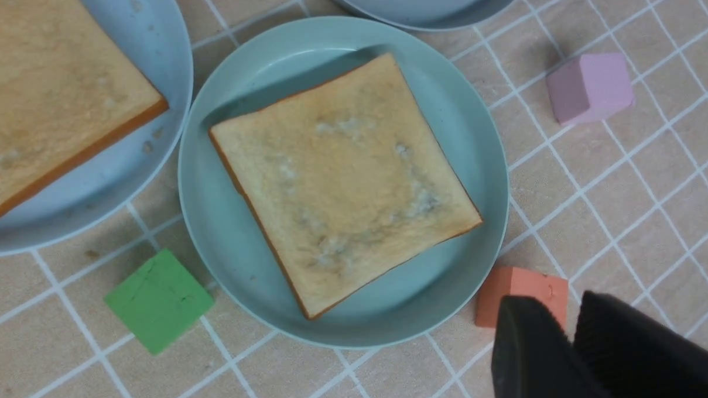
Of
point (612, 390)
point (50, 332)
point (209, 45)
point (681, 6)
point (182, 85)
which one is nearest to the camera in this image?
point (612, 390)

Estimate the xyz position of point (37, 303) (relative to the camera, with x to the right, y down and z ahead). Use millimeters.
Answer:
(-153, 50, 256)

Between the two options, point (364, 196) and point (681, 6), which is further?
point (681, 6)

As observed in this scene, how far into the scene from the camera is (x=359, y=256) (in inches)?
11.14

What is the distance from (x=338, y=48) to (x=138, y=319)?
0.617ft

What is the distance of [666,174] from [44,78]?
15.33 inches

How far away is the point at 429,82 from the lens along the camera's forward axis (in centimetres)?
33.0

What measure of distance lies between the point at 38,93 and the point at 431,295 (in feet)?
0.75

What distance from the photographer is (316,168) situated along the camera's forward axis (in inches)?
11.33

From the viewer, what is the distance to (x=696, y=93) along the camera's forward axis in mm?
395

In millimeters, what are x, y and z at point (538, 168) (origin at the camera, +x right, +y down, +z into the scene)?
(120, -20, 345)

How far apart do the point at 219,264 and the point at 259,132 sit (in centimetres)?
7.3

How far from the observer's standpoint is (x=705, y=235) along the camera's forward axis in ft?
1.22

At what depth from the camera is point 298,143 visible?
28.8 centimetres

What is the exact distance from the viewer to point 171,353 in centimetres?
26.6

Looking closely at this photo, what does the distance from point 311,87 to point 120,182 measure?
0.11m

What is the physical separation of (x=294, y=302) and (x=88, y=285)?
0.338 ft

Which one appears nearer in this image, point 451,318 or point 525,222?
point 451,318

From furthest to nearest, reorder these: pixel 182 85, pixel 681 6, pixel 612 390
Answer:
pixel 681 6
pixel 182 85
pixel 612 390

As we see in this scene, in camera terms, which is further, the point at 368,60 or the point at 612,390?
the point at 368,60

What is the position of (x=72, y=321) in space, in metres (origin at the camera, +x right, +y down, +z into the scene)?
(-0.137, 0.060, 0.258)

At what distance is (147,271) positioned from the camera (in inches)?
9.46

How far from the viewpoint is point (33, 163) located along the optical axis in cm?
25.1
